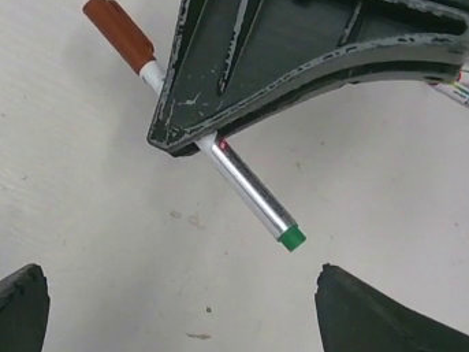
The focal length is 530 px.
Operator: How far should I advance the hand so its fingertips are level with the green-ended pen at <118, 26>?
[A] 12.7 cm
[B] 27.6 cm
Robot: A
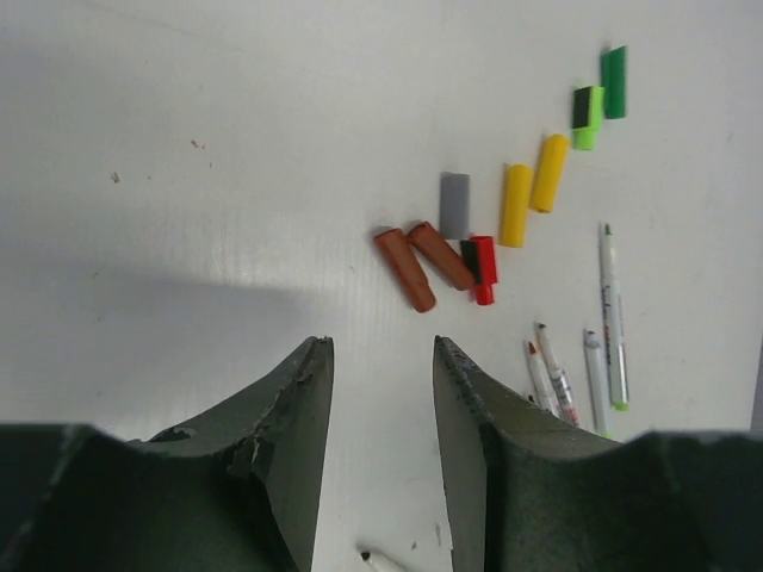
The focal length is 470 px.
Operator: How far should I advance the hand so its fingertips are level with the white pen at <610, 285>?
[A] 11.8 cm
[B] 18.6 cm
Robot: A
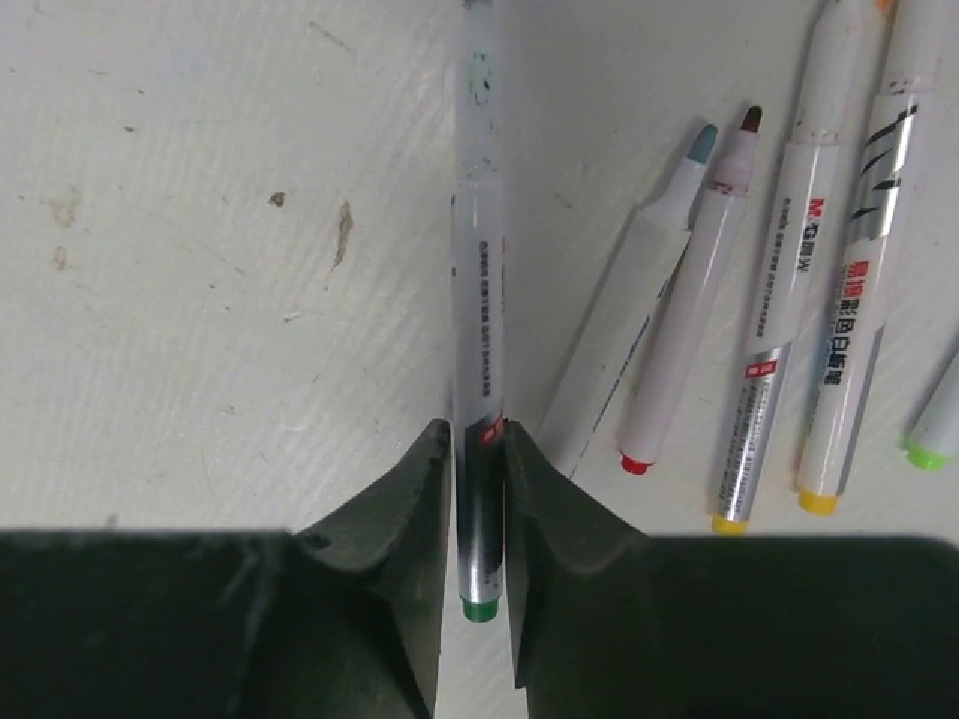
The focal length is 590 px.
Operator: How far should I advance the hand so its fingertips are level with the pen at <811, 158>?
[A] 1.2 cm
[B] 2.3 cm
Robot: B
